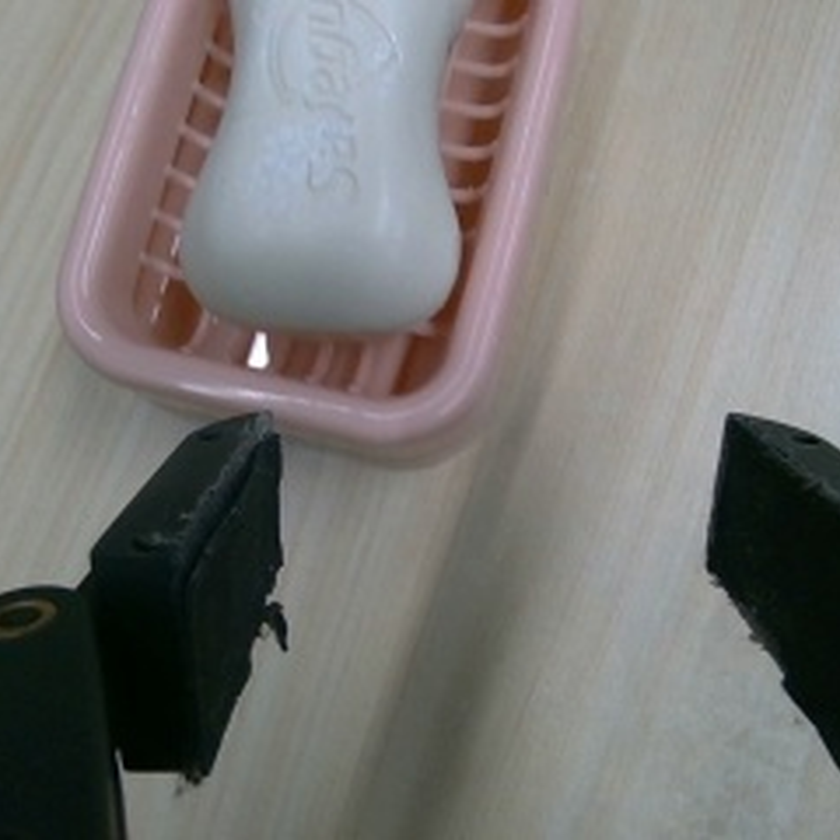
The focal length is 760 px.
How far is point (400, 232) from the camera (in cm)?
12.8
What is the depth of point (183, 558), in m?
0.069
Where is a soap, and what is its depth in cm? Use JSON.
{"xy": [327, 173], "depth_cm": 12.6}
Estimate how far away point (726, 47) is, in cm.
17.8
